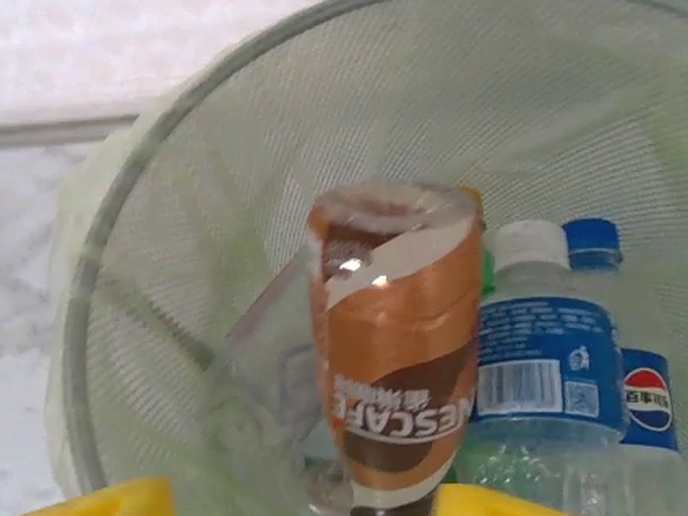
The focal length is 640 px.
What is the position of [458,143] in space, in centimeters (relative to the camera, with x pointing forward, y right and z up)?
(32.4, 5.7, 5.7)

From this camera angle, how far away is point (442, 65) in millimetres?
281

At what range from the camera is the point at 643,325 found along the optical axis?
300 mm

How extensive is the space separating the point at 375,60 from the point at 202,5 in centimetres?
31.0

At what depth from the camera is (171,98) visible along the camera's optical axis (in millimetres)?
243

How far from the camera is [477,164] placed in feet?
1.10

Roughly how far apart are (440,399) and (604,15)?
15.2 cm

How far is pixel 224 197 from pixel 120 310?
2.91 inches

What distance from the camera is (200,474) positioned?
0.25 metres

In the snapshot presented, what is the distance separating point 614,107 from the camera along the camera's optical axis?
10.60 inches

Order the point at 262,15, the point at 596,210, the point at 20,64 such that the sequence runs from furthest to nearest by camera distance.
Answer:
the point at 20,64, the point at 262,15, the point at 596,210

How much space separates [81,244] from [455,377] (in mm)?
137

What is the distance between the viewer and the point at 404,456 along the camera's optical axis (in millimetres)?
213

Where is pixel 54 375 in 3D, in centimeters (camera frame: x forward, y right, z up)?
(20.3, -9.5, -3.9)

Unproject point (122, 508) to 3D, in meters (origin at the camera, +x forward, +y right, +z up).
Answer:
(0.077, -0.028, -0.031)

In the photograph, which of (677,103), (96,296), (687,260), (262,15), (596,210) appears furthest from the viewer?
(262,15)

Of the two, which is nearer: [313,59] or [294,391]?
[313,59]

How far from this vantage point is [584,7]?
243mm

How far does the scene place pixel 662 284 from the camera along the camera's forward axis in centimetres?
31.6

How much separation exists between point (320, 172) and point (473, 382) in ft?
0.45

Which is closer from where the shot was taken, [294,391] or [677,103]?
[677,103]

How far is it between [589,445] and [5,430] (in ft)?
1.53

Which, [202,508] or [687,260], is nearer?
[202,508]
